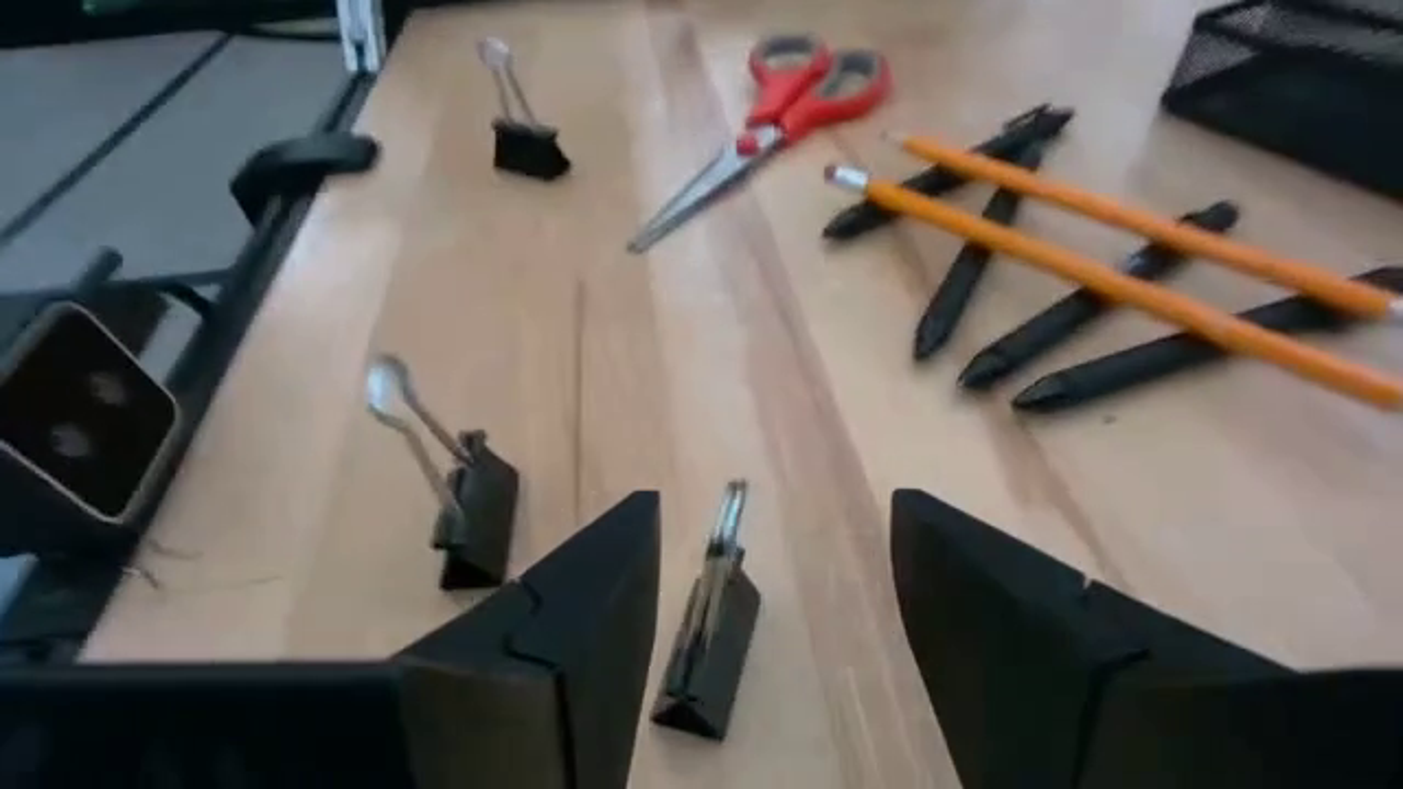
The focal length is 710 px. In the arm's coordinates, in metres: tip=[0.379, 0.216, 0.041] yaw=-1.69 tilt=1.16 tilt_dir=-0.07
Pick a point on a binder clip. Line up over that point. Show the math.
Binder clip: at (693, 702)
Going straight down, the gripper lands at: (783, 669)
Offset right in the picture: about -0.017 m
Offset up in the picture: about -0.011 m
Picture right, in the arm's axes = (cos(yaw), sin(yaw)) = (cos(-1.69), sin(-1.69)) = (-0.119, -0.993)
Picture up, in the arm's axes = (-sin(yaw), cos(yaw)) = (0.993, -0.119)
Move = offset right * picture right + offset up * picture up = -0.017 * (-0.119, -0.993) + (-0.011) * (0.993, -0.119) = (-0.009, 0.018) m
Target = tip + move = (0.379, 0.216) + (-0.009, 0.018) = (0.370, 0.234) m
Distance to move = sqrt((-0.009)^2 + 0.018^2) = 0.02012 m
Lined up before moving (within 0.02 m)? 0.02012 >= 0.02, so no
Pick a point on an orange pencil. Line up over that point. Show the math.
Orange pencil: at (1224, 329)
Going straight down, the gripper lands at: (783, 669)
Offset right in the picture: about 0.125 m
Offset up in the picture: about 0.082 m
Picture right, in the arm's axes = (cos(yaw), sin(yaw)) = (cos(-1.69), sin(-1.69)) = (-0.119, -0.993)
Picture up, in the arm's axes = (-sin(yaw), cos(yaw)) = (0.993, -0.119)
Move = offset right * picture right + offset up * picture up = 0.125 * (-0.119, -0.993) + 0.082 * (0.993, -0.119) = (0.067, -0.134) m
Target = tip + move = (0.379, 0.216) + (0.067, -0.134) = (0.446, 0.082) m
Distance to move = sqrt(0.067^2 + (-0.134)^2) = 0.150 m
Lined up before moving (within 0.02 m)? 0.150 >= 0.02, so no
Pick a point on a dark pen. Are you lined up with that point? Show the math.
Dark pen: at (1055, 325)
Going straight down, the gripper lands at: (783, 669)
Offset right in the picture: about 0.086 m
Offset up in the picture: about 0.096 m
Picture right, in the arm's axes = (cos(yaw), sin(yaw)) = (cos(-1.69), sin(-1.69)) = (-0.119, -0.993)
Picture up, in the arm's axes = (-sin(yaw), cos(yaw)) = (0.993, -0.119)
Move = offset right * picture right + offset up * picture up = 0.086 * (-0.119, -0.993) + 0.096 * (0.993, -0.119) = (0.085, -0.097) m
Target = tip + move = (0.379, 0.216) + (0.085, -0.097) = (0.464, 0.119) m
Distance to move = sqrt(0.085^2 + (-0.097)^2) = 0.129 m
Lined up (within 0.02 m)? 0.129 >= 0.02, so no
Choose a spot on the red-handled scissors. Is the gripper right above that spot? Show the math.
Red-handled scissors: at (820, 86)
Going straight down, the gripper lands at: (783, 669)
Offset right in the picture: about 0.039 m
Offset up in the picture: about 0.273 m
Picture right, in the arm's axes = (cos(yaw), sin(yaw)) = (cos(-1.69), sin(-1.69)) = (-0.119, -0.993)
Picture up, in the arm's axes = (-sin(yaw), cos(yaw)) = (0.993, -0.119)
Move = offset right * picture right + offset up * picture up = 0.039 * (-0.119, -0.993) + 0.273 * (0.993, -0.119) = (0.266, -0.071) m
Target = tip + move = (0.379, 0.216) + (0.266, -0.071) = (0.645, 0.145) m
Distance to move = sqrt(0.266^2 + (-0.071)^2) = 0.275 m
Lined up (within 0.02 m)? 0.275 >= 0.02, so no
